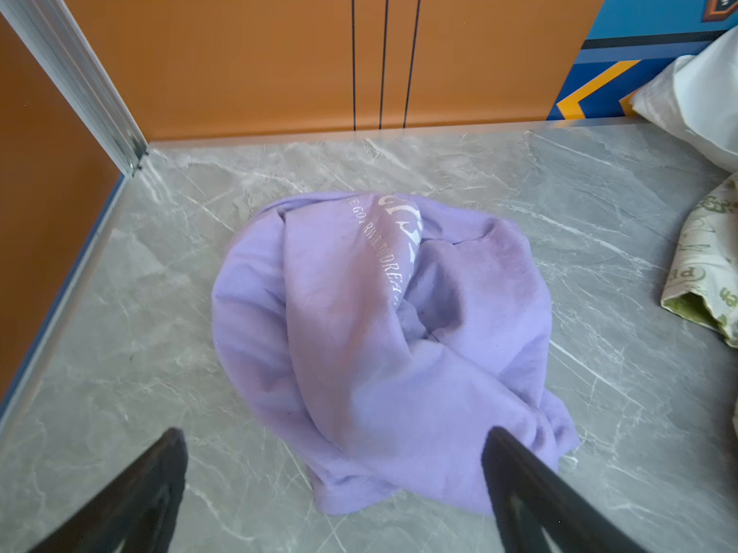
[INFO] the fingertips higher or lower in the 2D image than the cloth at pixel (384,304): lower
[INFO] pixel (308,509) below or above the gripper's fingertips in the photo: below
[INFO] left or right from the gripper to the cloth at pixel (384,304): right
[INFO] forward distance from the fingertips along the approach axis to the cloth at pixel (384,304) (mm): 103
